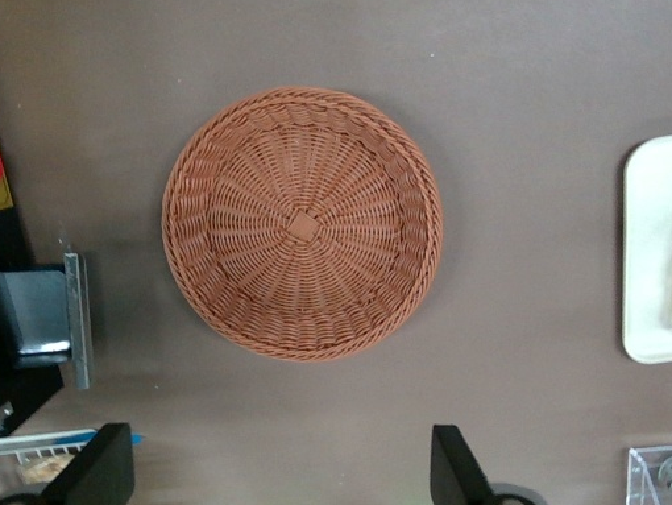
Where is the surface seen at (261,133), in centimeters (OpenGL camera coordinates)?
(-7.9, 12.5, -54.2)

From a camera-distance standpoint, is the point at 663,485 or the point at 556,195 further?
the point at 663,485

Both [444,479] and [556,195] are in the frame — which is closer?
[444,479]

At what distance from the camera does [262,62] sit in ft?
1.77

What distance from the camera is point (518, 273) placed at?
59.8 centimetres

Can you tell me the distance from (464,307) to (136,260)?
396mm

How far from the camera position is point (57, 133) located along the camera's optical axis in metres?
0.56

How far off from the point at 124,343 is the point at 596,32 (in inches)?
25.09

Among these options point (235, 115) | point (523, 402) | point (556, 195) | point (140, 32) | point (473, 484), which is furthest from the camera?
point (523, 402)

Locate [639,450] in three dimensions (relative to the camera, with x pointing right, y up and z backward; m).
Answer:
(0.393, -0.256, -0.659)

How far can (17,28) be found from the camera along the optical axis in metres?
0.54

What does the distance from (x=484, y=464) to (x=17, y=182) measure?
2.223ft

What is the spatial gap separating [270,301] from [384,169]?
0.20 meters

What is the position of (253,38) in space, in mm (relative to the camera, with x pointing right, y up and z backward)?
(-86, 221, -534)

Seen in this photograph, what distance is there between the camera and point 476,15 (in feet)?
1.72

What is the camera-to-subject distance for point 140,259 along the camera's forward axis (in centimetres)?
60.4

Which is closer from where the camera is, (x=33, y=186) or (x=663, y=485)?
(x=33, y=186)

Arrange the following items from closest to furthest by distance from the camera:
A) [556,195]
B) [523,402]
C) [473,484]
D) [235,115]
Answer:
[473,484] < [235,115] < [556,195] < [523,402]

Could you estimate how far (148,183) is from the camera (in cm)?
57.8

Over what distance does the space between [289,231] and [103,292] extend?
0.25 m

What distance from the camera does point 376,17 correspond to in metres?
0.53

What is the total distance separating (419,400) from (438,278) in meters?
0.16

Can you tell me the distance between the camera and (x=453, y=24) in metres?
0.53
